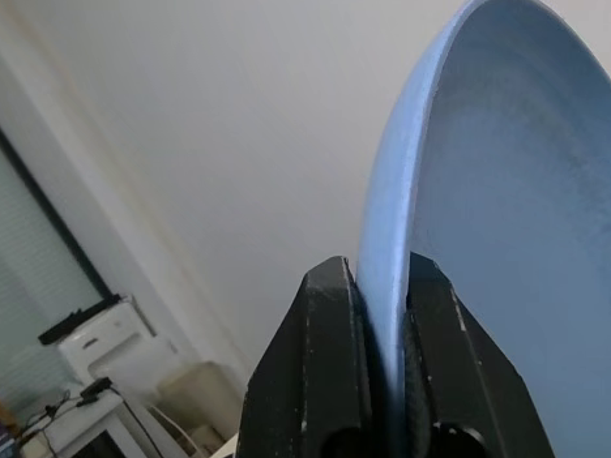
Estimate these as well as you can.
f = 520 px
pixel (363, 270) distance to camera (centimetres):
7.8
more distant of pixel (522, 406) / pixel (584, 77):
pixel (584, 77)
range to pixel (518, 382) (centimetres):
6.3
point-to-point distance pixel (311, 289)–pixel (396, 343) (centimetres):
1.4
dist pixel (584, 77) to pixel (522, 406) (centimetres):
15.2
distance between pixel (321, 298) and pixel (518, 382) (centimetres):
2.7
